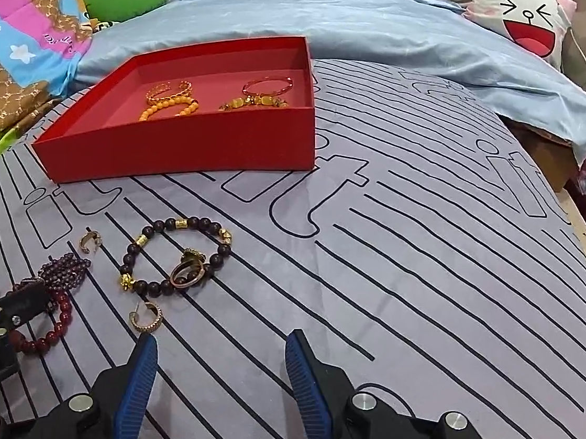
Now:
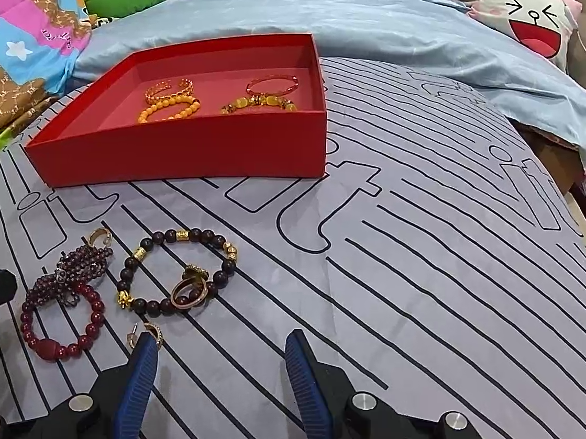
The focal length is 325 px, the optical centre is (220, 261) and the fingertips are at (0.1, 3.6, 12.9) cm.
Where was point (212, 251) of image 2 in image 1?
[209, 237]
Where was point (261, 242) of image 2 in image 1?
[254, 228]
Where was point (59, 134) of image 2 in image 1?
[64, 132]
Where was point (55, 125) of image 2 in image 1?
[59, 125]
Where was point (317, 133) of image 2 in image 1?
[307, 128]
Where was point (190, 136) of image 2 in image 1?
[188, 133]
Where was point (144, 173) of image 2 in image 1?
[145, 169]
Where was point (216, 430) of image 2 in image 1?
[212, 401]
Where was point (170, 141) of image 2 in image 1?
[170, 138]
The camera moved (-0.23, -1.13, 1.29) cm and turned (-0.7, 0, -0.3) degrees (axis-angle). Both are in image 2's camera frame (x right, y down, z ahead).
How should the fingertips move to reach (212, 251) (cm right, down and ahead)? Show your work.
In image 1: (209, 237)
Lens distortion: small
With the camera's turn undone = (209, 237) rotated by (0.7, 0, 0.3) degrees = (209, 233)
Disparity in y = 233 − 251 = -18 px
Pixels from centre = 233 − 261 = -28 px
Depth = (focal length × move down − pixels from centre × move ahead) ÷ disparity = (325 × (-1.13) − (-28) × 1.29) ÷ (-18) = (-367.25 − (-36.12)) ÷ (-18) = -331.13 ÷ (-18) = 18.4 cm
Right of the camera = (x − centre x) × depth ÷ focal length = (212 − 220) × 18.4 ÷ 325 = -0.5 cm
Down from the camera = (y − centre y) × depth ÷ focal length = (251 − 261) × 18.4 ÷ 325 = -0.6 cm
Offset = (right, down, depth) − fingertips = (-0.5, -0.6, 18.4) − (0.1, 3.6, 12.9) = (-0.6, -4.2, 5.5) cm
Would closing now pinch that exact spot? no
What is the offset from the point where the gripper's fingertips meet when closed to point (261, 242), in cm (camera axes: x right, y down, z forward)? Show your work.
In image 1: (254, 228)
Lens distortion: small
With the camera's turn undone = (254, 228) rotated by (0.7, 0, 0.3) degrees = (254, 224)
Disparity in y = 224 − 242 = -18 px
Pixels from centre = 224 − 261 = -37 px
Depth = (focal length × move down − pixels from centre × move ahead) ÷ disparity = (325 × (-1.13) − (-37) × 1.29) ÷ (-18) = (-367.25 − (-47.73)) ÷ (-18) = -319.52 ÷ (-18) = 17.8 cm
Right of the camera = (x − centre x) × depth ÷ focal length = (261 − 220) × 17.8 ÷ 325 = 2.2 cm
Down from the camera = (y − centre y) × depth ÷ focal length = (242 − 261) × 17.8 ÷ 325 = -1.0 cm
Offset = (right, down, depth) − fingertips = (2.2, -1.0, 17.8) − (0.1, 3.6, 12.9) = (2.1, -4.6, 4.9) cm
Would closing now pinch that exact spot? no
